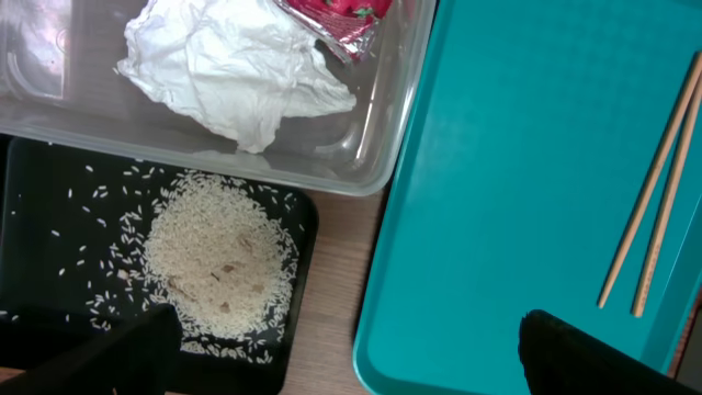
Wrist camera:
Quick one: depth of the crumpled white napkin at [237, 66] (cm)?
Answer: roughly 25.3 cm
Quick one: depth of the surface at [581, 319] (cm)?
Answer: roughly 34.3 cm
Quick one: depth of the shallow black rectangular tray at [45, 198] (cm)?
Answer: roughly 29.5 cm
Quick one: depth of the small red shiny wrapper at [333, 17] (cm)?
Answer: roughly 25.5 cm
